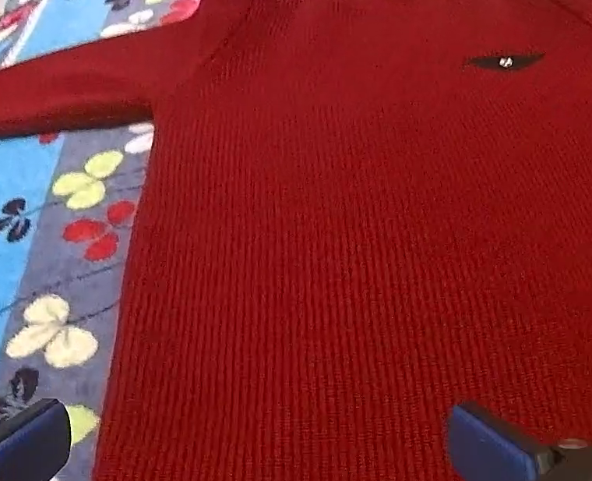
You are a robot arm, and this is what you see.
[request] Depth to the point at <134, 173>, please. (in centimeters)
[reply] I'd say 49.7 centimeters.
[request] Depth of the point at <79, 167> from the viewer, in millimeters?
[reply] 512 millimeters or so.
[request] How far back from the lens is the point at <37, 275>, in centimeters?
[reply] 43.4 centimeters or so.
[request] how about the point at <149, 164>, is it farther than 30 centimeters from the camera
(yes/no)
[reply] yes
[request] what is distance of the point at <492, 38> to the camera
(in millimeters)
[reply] 543 millimeters or so.
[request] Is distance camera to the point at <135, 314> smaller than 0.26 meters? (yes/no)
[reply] no
